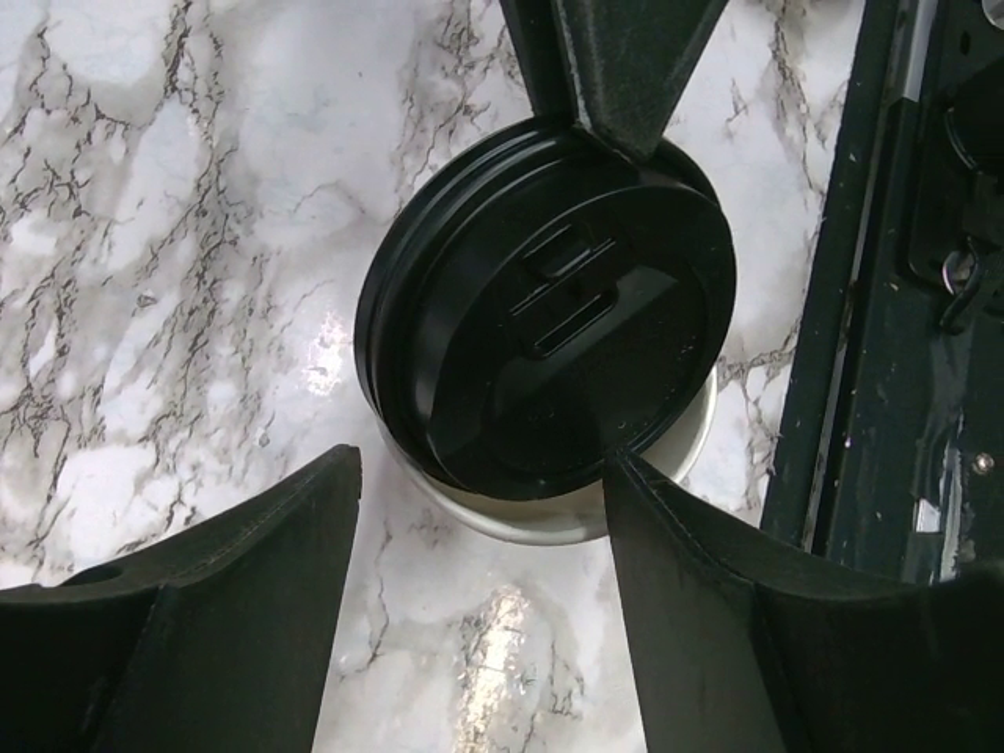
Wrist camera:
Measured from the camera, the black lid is 12.0 cm away.
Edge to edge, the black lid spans 8.2 cm.
